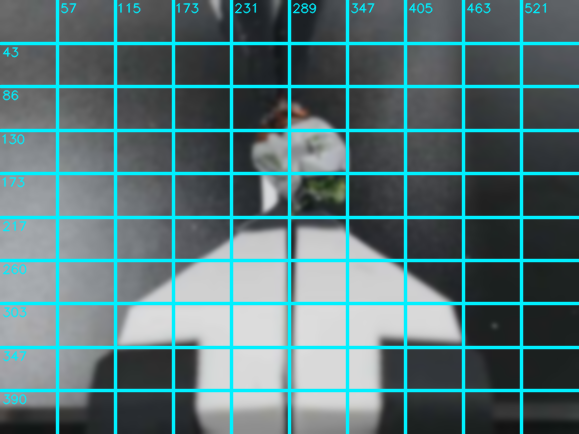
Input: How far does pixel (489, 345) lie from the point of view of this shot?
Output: Looking through the camera, pixel (489, 345) is about 33.5 cm away.
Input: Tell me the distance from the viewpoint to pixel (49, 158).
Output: Pixel (49, 158) lies at roughly 36.2 cm from the camera.
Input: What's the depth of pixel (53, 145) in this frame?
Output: The depth of pixel (53, 145) is 36.4 cm.
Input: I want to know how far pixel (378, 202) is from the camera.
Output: Relative to the camera, pixel (378, 202) sits at a depth of 35.5 cm.
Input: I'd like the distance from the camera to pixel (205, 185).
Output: Relative to the camera, pixel (205, 185) sits at a depth of 35.8 cm.
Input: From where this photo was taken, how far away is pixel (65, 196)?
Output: Pixel (65, 196) has a depth from the camera of 35.7 cm.
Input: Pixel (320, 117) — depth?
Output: Judging by eye, pixel (320, 117) is 36.8 cm from the camera.
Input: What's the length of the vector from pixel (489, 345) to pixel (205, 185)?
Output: Measured in 3D, the distance from pixel (489, 345) to pixel (205, 185) is 19.5 cm.
